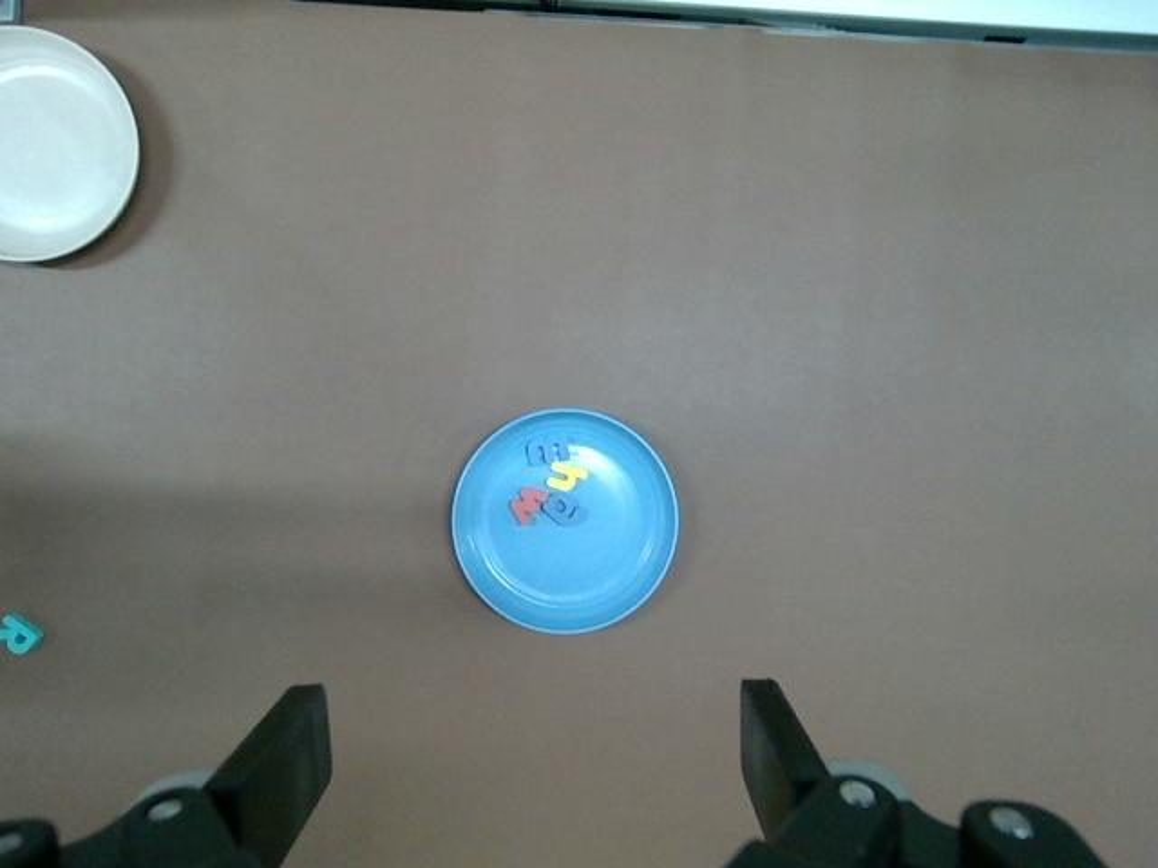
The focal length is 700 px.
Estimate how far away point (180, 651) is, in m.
0.630
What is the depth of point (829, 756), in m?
0.641
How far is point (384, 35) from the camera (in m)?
0.621
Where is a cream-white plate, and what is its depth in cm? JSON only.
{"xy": [69, 145], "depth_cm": 61.2}
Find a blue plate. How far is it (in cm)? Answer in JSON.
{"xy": [565, 516], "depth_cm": 62.9}
